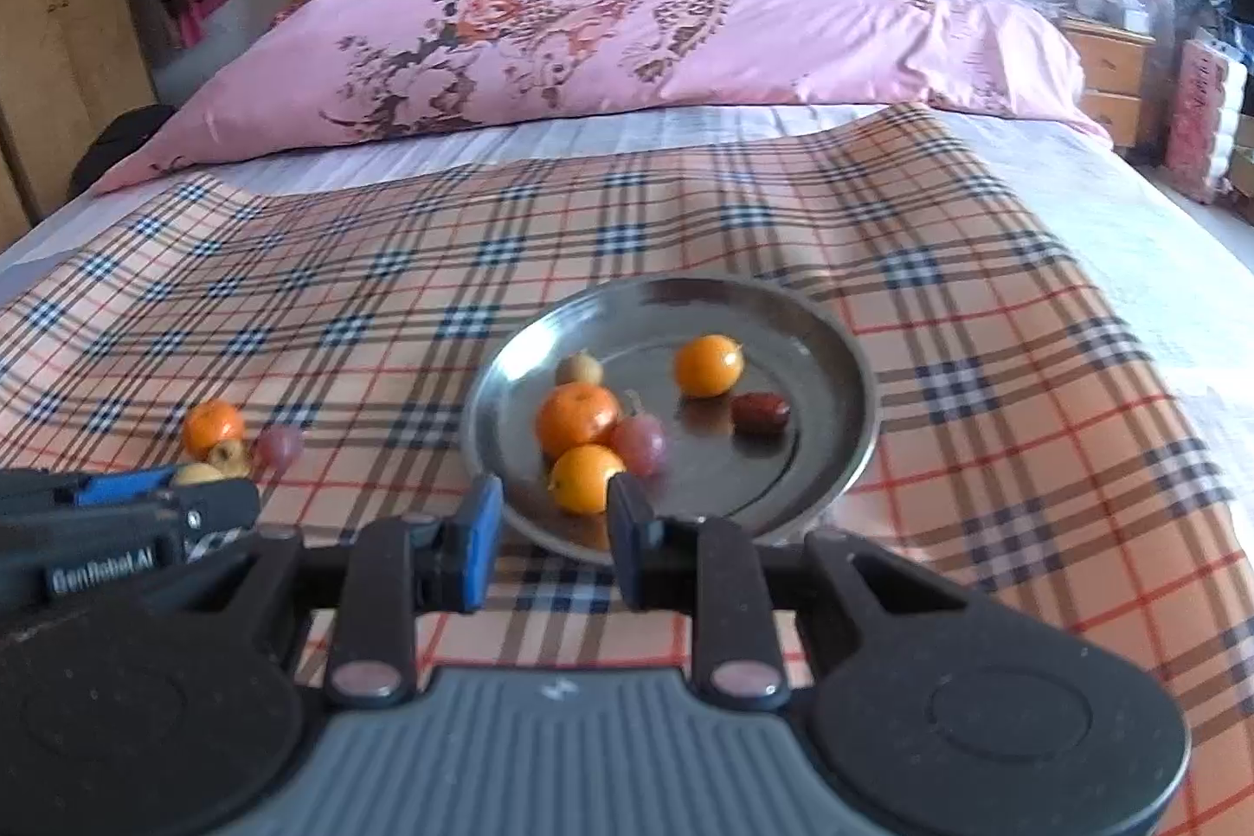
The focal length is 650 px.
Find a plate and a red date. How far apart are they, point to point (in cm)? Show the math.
Plate: at (770, 487), depth ~ 29.0 cm
Red date: at (756, 413), depth ~ 31.2 cm
Offset in the image plane ~ 3.3 cm
Depth offset = 31.2 - 29.0 = 2.2 cm
Distance = sqrt(offset in the image plane**2 + depth offset**2) = sqrt(3.3**2 + 2.2**2) = 4.0 cm
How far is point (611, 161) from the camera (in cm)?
63.4
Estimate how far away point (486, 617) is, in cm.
25.3
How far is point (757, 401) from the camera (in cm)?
31.5
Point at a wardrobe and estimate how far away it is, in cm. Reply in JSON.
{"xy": [49, 26], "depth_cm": 150.3}
